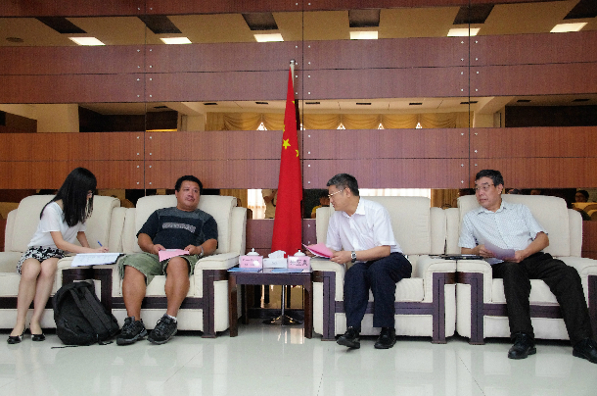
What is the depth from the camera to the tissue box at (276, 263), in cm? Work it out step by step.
Opposite edges: (263, 263), (287, 263)
Physical size across the view ≈ 18.4 cm
Size in pixels = 287 − 263 = 24 px
Focal length ≈ 710 px
Depth = focal length × physical size ÷ size in pixels = 710 × 18.4 ÷ 24 = 544.3 cm
